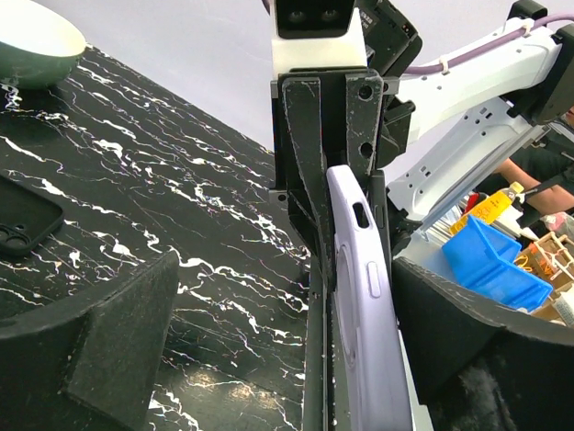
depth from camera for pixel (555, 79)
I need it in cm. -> about 38.3 cm
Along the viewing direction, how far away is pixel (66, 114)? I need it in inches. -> about 20.3 in
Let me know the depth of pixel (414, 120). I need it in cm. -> about 35.4 cm
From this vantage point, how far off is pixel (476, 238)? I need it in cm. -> about 83.1 cm
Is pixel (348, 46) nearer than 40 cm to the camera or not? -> yes
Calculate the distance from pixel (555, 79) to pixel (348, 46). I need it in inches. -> about 12.1 in
